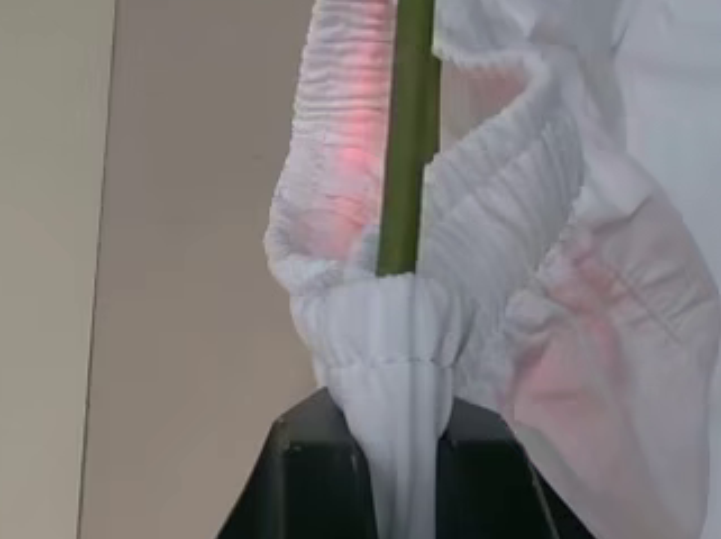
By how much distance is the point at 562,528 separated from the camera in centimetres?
6.9

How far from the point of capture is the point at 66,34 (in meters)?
0.450

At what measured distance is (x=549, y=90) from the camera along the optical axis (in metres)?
0.130

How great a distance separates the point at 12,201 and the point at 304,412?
360 millimetres

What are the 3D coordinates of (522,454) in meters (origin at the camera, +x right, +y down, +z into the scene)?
(0.013, 0.015, 0.073)

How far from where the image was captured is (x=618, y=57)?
1.068 ft

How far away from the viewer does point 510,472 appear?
0.071 metres

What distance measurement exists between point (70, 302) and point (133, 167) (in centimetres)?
6.7

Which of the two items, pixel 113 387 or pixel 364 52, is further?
pixel 113 387

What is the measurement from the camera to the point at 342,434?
7.6 cm

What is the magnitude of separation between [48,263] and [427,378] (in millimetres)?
327

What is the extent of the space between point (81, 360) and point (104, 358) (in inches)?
0.41

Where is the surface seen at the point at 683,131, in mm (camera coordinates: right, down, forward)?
(103, -44, 299)

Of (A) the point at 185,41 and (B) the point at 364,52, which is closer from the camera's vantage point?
(B) the point at 364,52

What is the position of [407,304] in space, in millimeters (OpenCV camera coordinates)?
(4, 3, 79)

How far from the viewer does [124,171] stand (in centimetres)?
38.5

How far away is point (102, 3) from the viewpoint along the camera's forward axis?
45.3 cm

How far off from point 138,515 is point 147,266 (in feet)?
0.343

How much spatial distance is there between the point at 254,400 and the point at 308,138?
191 mm

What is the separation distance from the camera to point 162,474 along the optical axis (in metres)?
0.299
